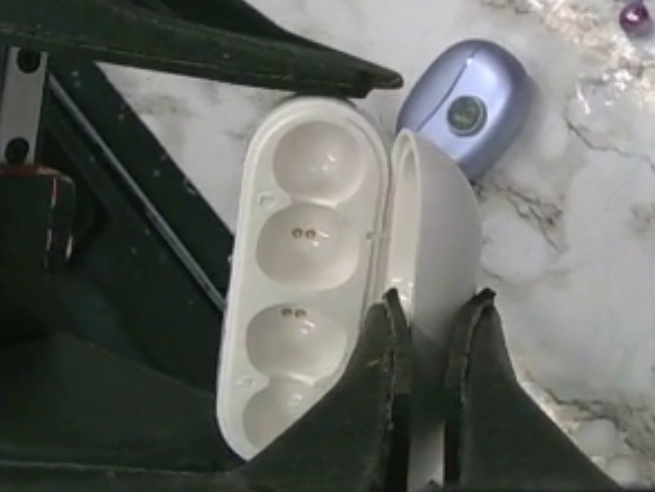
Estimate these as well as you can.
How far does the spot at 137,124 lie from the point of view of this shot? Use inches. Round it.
roughly 19 inches
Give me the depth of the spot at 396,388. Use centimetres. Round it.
roughly 11 centimetres
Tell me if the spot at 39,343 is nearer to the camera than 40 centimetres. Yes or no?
yes
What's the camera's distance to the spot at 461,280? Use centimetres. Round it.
roughly 14 centimetres
